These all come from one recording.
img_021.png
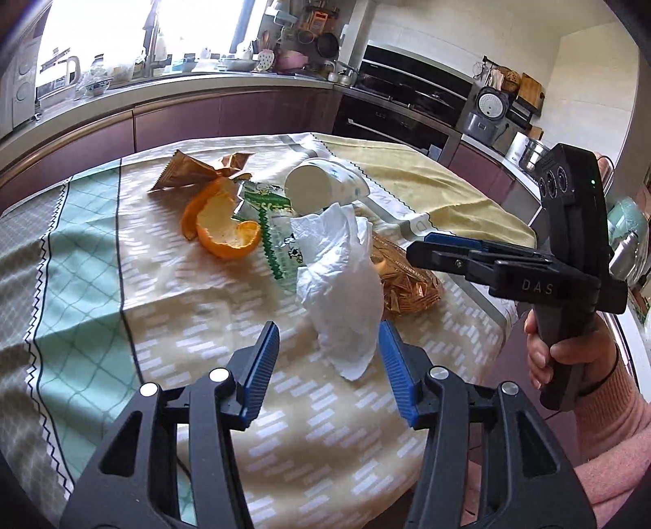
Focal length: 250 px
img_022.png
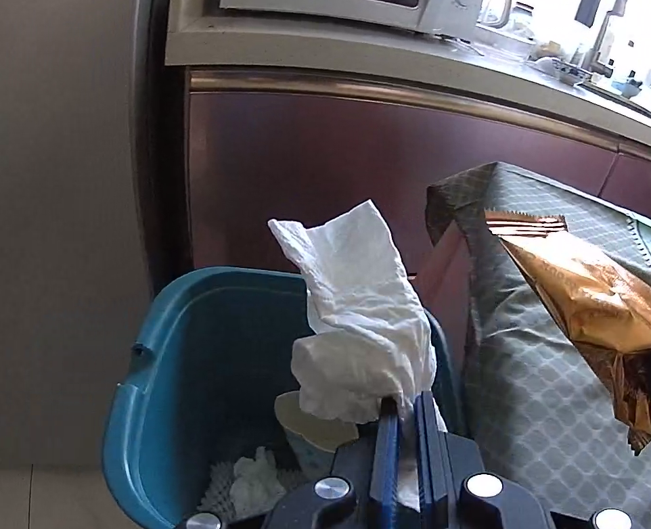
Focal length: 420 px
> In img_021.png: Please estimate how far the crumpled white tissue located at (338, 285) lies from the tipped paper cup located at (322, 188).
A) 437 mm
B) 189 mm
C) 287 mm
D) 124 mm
D)
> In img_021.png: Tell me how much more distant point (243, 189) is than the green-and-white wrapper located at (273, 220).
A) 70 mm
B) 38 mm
B)
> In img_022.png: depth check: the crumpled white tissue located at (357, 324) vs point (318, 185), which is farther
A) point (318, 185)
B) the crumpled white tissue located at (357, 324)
A)
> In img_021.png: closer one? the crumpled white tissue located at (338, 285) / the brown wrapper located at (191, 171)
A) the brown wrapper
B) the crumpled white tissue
B)
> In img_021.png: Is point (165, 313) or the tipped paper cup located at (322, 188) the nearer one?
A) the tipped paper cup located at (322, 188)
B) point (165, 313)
B)
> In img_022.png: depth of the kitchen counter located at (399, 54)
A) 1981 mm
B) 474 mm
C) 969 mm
B)
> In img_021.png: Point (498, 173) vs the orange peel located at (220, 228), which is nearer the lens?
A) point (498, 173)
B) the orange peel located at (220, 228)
B)
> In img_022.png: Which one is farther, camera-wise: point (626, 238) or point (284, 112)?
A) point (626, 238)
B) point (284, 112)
B)
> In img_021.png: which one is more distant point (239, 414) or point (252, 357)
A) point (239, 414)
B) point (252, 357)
B)
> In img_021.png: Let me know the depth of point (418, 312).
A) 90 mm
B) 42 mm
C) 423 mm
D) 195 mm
D)
